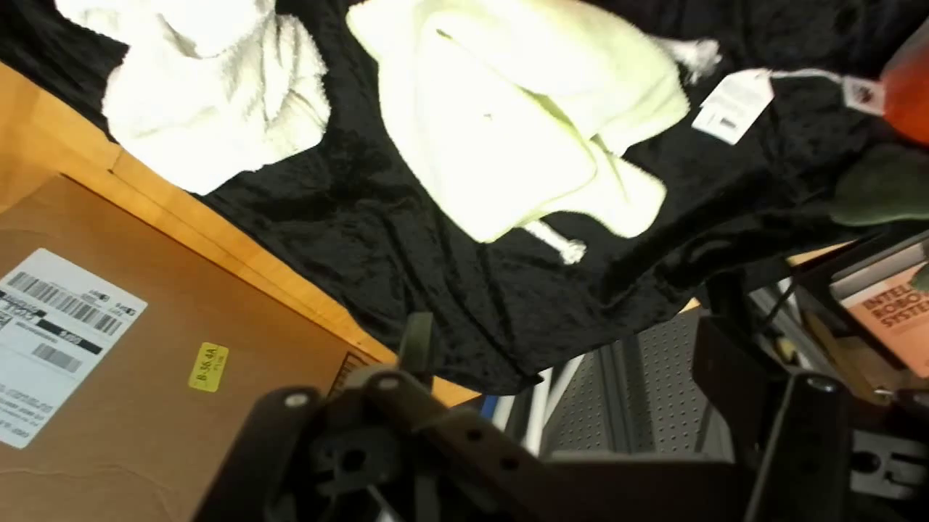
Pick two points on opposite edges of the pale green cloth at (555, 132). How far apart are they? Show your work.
Physical size: about 19.2 cm
Edges: (387, 132), (663, 132)
Apparent size = 663 - 387 = 276 px
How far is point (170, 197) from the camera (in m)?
0.528
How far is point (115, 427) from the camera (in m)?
0.443
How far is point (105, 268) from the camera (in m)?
0.509
